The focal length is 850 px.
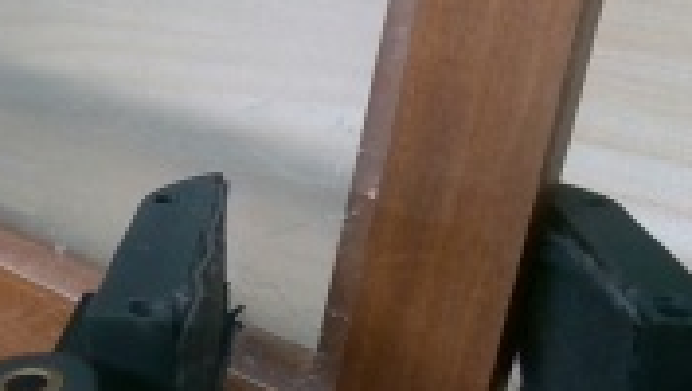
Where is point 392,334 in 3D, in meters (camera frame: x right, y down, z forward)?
(0.005, 0.015, 0.092)

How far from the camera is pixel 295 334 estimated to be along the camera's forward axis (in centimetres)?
9.9

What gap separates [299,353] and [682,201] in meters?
0.113

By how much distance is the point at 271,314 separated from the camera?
102 mm

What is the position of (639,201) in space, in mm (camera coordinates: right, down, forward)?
(61, 1, 183)

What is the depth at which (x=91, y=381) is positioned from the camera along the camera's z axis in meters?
0.068

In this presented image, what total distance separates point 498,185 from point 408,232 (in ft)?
0.036

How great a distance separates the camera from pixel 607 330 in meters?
0.078

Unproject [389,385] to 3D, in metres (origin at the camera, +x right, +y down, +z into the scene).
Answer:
(0.004, 0.020, 0.092)

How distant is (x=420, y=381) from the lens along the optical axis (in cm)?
9.1

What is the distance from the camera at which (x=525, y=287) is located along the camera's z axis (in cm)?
9.1

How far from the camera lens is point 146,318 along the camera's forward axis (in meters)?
0.072

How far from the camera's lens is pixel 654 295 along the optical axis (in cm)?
7.6

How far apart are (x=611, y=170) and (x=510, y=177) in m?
0.109

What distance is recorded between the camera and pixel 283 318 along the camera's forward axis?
101 mm
